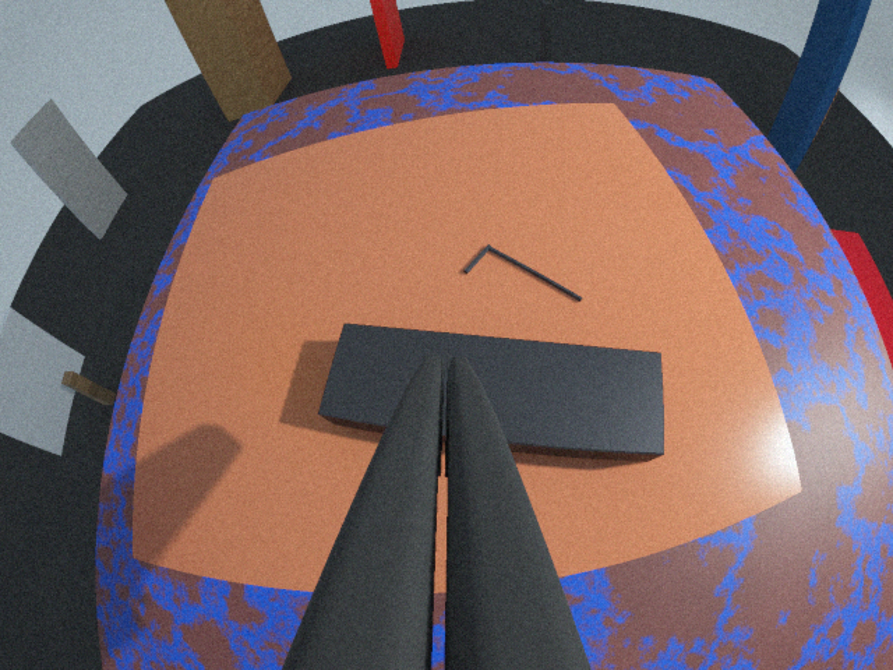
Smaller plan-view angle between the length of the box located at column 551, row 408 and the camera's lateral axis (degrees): 10°
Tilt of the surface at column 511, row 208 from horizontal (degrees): 0°
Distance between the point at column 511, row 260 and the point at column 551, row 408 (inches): 4.0 inches
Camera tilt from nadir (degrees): 28°
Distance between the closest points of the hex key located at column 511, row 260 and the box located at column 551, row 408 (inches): 1.5 inches
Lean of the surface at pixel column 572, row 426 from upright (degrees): 90°
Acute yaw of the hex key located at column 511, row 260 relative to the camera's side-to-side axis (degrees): 39°
